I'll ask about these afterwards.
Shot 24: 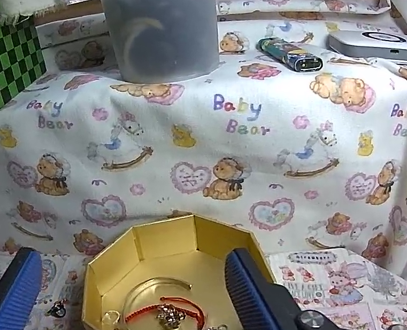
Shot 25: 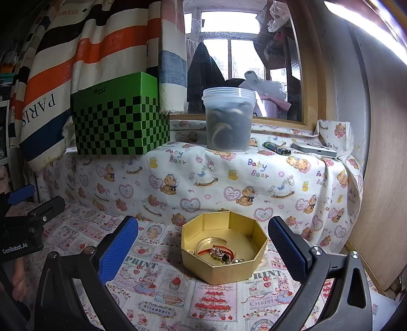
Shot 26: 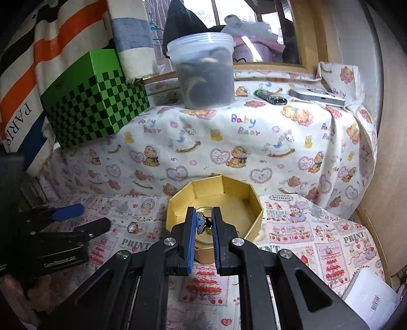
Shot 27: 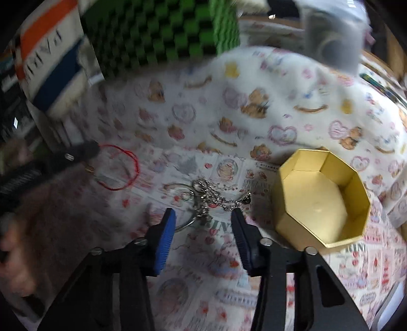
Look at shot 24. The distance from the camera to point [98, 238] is twenty-six centimetres.
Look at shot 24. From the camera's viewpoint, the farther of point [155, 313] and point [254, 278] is point [155, 313].
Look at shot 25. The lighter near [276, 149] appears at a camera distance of twenty-five centimetres.
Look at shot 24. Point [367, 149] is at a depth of twenty-two centimetres.
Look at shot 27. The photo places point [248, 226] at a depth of nine centimetres.
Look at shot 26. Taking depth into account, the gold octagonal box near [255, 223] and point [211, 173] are eleven centimetres apart.
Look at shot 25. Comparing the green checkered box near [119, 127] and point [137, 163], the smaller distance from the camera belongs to the green checkered box near [119, 127].
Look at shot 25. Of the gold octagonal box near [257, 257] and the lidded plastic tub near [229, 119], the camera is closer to the gold octagonal box.
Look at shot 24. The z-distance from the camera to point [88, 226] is twenty-five centimetres.
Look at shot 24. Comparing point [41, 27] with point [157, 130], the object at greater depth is point [41, 27].
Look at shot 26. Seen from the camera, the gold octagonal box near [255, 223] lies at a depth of sixteen centimetres.
